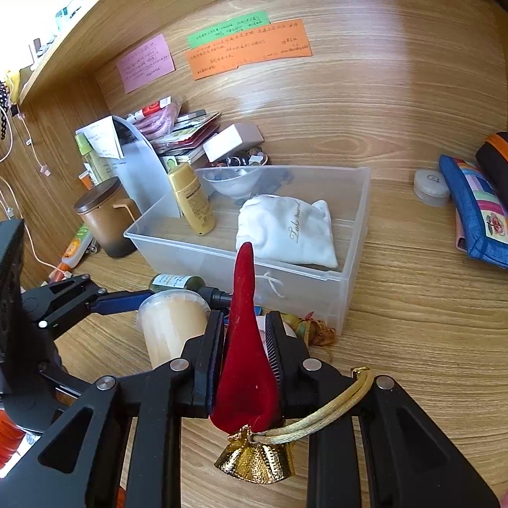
Seen from the camera, the red velvet drawstring pouch lies at a depth of 3.2 inches.
Measured across, the gold bottle comes to 1.5 inches.
Depth-wise, of the white cloth bag and the brown mug, the nearer is the white cloth bag.
Between the box and the gold bottle, the object deeper in the scene is the gold bottle.
